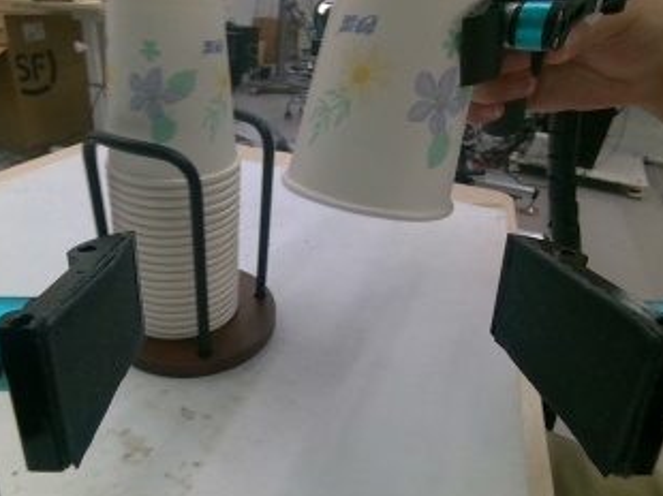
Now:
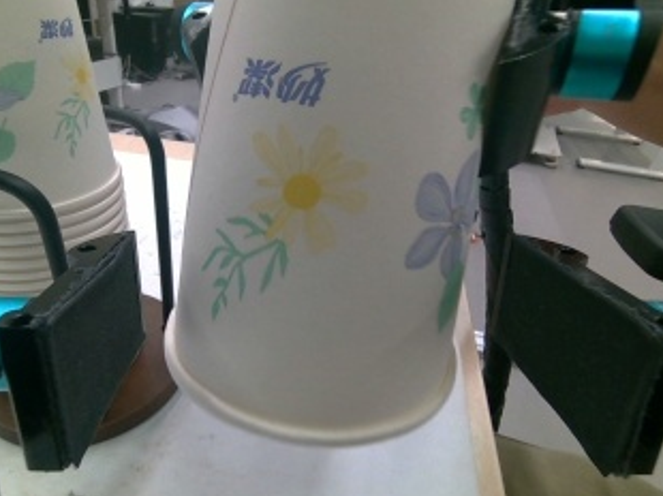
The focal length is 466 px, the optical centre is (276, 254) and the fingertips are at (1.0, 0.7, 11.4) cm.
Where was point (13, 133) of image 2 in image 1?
[176, 122]
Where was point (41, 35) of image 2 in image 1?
[203, 51]
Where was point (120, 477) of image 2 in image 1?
[221, 402]
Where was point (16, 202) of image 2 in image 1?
[175, 171]
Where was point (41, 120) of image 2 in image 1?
[195, 113]
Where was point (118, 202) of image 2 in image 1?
[235, 184]
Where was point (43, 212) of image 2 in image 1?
[193, 181]
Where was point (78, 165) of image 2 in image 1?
[214, 149]
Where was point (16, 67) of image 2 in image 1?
[184, 74]
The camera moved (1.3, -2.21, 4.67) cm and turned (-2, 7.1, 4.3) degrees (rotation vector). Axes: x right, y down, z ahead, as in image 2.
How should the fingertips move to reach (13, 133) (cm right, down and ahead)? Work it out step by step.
Match in image 1: (176, 122)
Lens distortion: small
With the camera's turn undone = (176, 122) rotated by (2, -7.1, -4.3) degrees = (101, 110)
Disparity in x = 101 − 13 = 88 px
Pixels from centre = 101 − 276 = -175 px
Depth = (focal length × move right − pixels from centre × move ahead) ÷ disparity = (466 × 1.3 − (-175) × 4.67) ÷ 88 = (605.8 − (-817.25)) ÷ 88 = 1423.05 ÷ 88 = 16.2 cm
Right of the camera = (x − centre x) × depth ÷ focal length = (13 − 276) × 16.2 ÷ 466 = -9.1 cm
Down from the camera = (y − centre y) × depth ÷ focal length = (133 − 254) × 16.2 ÷ 466 = -4.2 cm
From the fingertips = (right, down, depth) − fingertips = (-9.1, -4.2, 16.2) − (1.0, 0.7, 11.4) = (-10.1, -4.9, 4.8) cm
If I closed now, would that point be between the fingertips? no
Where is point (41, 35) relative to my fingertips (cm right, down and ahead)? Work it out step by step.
Match in image 1: (203, 51)
Lens distortion: small
With the camera's turn undone = (203, 51) rotated by (2, -7.1, -4.3) degrees = (124, 33)
Disparity in x = 124 − 41 = 83 px
Pixels from centre = 124 − 276 = -152 px
Depth = (focal length × move right − pixels from centre × move ahead) ÷ disparity = (466 × 1.3 − (-152) × 4.67) ÷ 83 = (605.8 − (-709.84)) ÷ 83 = 1315.64 ÷ 83 = 15.9 cm
Right of the camera ≈ -8.1 cm
Down from the camera ≈ -7.6 cm
From the fingertips = (right, down, depth) − fingertips = (-8.1, -7.6, 15.9) − (1.0, 0.7, 11.4) = (-9.1, -8.3, 4.5) cm
If I closed now, would that point be between the fingertips? no
